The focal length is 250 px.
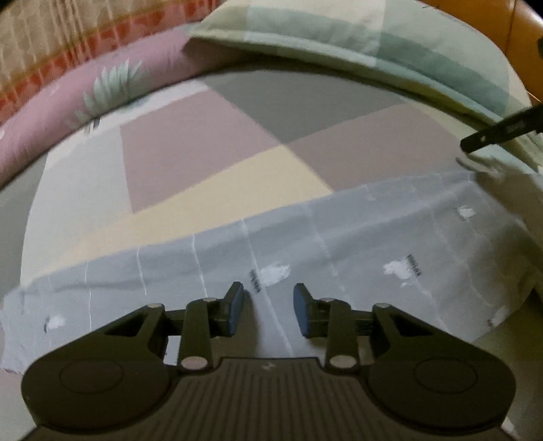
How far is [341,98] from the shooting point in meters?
0.330

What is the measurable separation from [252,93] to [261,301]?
12.67 inches

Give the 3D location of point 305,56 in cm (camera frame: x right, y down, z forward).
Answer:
(6.7, -31.6, 38.3)

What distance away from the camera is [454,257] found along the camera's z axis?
16.4 centimetres

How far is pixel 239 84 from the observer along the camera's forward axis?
1.260 ft

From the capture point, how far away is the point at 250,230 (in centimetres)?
19.8

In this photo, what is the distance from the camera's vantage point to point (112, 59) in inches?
14.67

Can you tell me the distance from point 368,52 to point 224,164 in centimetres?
31.2

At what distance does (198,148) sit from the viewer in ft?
0.895

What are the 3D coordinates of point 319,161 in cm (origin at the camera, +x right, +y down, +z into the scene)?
(5.0, -6.7, 24.2)

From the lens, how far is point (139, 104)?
387 mm

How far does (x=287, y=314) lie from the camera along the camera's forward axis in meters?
0.156

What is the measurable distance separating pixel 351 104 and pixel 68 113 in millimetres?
512

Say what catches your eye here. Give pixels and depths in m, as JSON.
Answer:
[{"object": "pink leaf-print bolster", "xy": [102, 88], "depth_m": 0.355}, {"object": "folded green-checked quilt", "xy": [400, 44], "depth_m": 0.283}]

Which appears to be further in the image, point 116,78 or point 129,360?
point 116,78

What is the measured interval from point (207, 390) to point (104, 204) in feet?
0.828

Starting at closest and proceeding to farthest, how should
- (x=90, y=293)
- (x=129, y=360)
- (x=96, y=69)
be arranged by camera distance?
(x=129, y=360) → (x=90, y=293) → (x=96, y=69)

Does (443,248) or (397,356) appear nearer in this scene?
(397,356)
